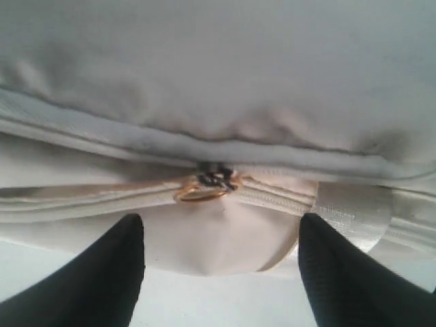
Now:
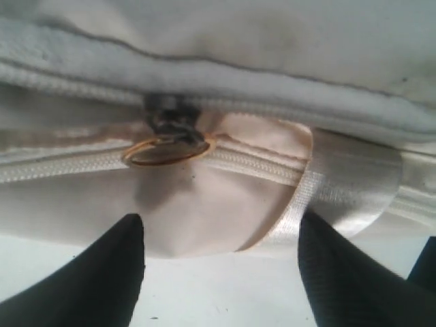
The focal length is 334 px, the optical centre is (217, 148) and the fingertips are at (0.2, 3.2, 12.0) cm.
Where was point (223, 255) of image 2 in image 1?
[248, 276]
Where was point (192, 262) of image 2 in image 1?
[222, 282]
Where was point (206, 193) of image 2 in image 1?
[234, 222]
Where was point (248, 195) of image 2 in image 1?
[268, 225]
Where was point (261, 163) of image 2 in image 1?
[278, 199]
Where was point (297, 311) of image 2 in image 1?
out of view
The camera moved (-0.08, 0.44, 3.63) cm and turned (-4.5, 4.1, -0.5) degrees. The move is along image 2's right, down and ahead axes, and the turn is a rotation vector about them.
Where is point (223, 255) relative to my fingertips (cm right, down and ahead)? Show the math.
In image 1: (248, 276)
Lens distortion: small
Corrected for the turn = (248, 276) rotated by (4.5, -4.1, 0.5) degrees = (223, 246)
Disparity in y = 246 − 255 = -9 px, too small to triangulate
Depth by eye ≈ 28.0 cm
Right of the camera = (x − centre x) × depth / focal length = (223 − 217) × 28.0 / 334 = 0.5 cm
Down from the camera = (y − centre y) × depth / focal length = (255 − 148) × 28.0 / 334 = 9.0 cm
Offset = (right, down, depth) − fingertips = (0.5, 9.0, 28.0) − (0.2, 3.2, 12.0) = (0.3, 5.8, 16.0) cm
Is that point where the fingertips would close? no
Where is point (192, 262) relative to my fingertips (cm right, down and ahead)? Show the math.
In image 1: (222, 282)
Lens distortion: small
Corrected for the turn = (222, 282) rotated by (4.5, -4.1, 0.5) degrees = (197, 253)
Disparity in y = 253 − 262 = -9 px, too small to triangulate
Depth by eye ≈ 27.4 cm
Right of the camera = (x − centre x) × depth / focal length = (192 − 217) × 27.4 / 334 = -2.1 cm
Down from the camera = (y − centre y) × depth / focal length = (262 − 148) × 27.4 / 334 = 9.4 cm
Offset = (right, down, depth) − fingertips = (-2.1, 9.4, 27.4) − (0.2, 3.2, 12.0) = (-2.3, 6.2, 15.4) cm
Is that point where the fingertips would close? no
